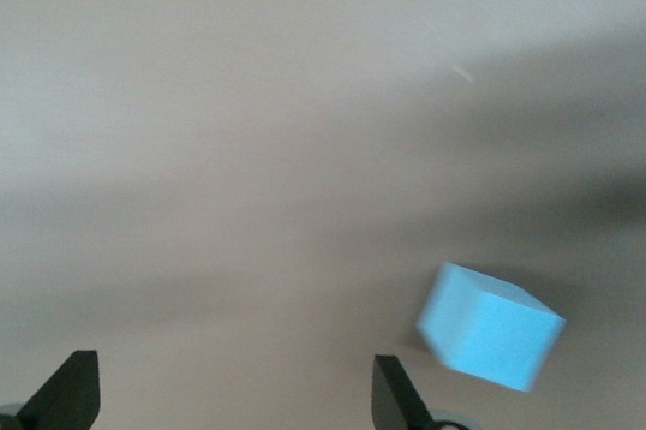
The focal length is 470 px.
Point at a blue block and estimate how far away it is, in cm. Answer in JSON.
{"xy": [490, 327], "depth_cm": 29.7}
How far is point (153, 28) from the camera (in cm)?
33.7
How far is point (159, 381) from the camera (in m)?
0.39
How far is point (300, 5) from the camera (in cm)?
32.9
